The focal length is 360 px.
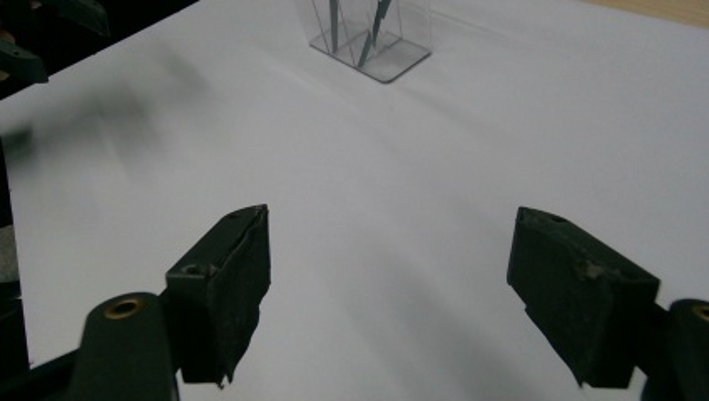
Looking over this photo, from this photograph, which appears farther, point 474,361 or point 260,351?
point 260,351

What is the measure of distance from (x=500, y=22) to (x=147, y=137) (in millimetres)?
350

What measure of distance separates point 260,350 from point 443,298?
0.341 ft

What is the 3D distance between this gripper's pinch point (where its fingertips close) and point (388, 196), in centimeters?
12.9

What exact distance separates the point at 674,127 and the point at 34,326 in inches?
17.10

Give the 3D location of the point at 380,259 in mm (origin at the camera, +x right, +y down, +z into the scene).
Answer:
(15, 35, 214)

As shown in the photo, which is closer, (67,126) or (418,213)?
(418,213)

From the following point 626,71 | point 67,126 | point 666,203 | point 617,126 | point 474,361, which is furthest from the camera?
point 67,126

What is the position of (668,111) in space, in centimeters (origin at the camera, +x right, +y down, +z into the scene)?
(20.1, -5.8, 23.1)

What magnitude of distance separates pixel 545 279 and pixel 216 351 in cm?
7.1

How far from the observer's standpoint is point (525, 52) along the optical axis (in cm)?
29.9

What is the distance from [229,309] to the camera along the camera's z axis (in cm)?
7.2

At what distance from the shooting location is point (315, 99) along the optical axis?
1.062ft

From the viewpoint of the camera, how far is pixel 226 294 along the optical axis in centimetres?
7.1

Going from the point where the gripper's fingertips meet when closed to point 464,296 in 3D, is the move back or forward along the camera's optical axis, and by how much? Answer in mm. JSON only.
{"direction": "forward", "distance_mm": 78}

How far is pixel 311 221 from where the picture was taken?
0.243m

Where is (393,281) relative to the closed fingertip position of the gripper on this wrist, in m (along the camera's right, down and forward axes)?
(0.013, 0.039, 0.092)

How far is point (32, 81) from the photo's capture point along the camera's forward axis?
0.872 ft

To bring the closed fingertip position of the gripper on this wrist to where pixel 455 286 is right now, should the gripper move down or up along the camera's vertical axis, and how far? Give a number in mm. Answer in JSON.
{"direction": "down", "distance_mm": 39}

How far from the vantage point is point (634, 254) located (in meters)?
0.183

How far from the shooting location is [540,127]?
0.246 metres

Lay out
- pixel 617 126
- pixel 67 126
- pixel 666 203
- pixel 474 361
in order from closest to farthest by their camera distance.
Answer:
pixel 474 361 < pixel 666 203 < pixel 617 126 < pixel 67 126

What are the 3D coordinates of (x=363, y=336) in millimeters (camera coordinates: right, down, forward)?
(5, 71, 190)

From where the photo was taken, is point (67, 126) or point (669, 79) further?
point (67, 126)

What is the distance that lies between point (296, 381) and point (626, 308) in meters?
0.160

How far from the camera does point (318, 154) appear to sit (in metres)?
0.280

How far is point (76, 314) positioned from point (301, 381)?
0.172 m
